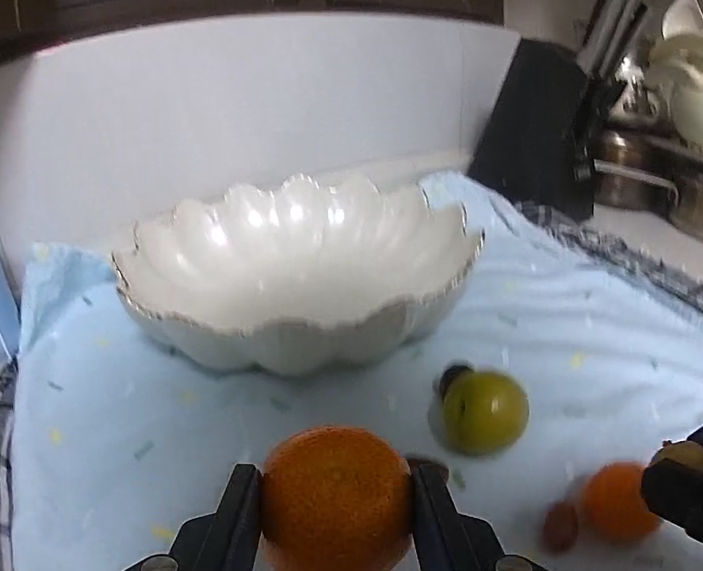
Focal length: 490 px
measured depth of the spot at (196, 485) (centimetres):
24
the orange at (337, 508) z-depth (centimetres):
10
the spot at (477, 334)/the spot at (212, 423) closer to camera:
spot at (212, 423)
